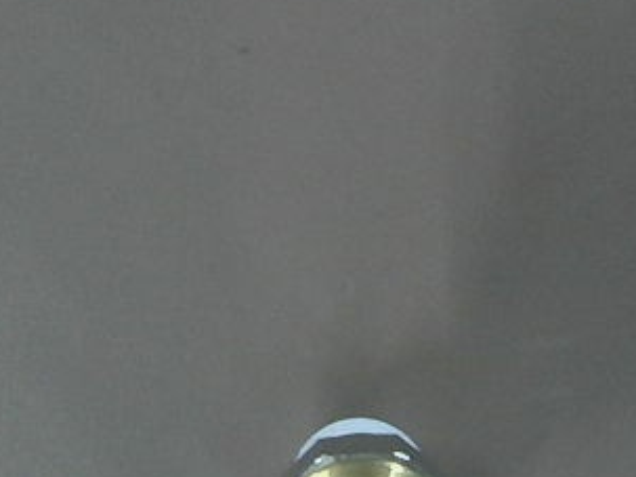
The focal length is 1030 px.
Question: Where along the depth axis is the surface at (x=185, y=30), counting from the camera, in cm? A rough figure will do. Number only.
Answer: 25

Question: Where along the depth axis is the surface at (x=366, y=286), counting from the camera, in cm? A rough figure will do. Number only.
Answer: 25

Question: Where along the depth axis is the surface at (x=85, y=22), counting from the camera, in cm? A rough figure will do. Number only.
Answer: 25

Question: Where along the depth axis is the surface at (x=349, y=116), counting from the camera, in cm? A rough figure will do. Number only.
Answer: 25

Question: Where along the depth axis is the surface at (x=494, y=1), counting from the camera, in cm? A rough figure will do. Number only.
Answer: 24

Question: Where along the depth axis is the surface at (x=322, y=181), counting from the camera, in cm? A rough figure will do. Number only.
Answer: 25

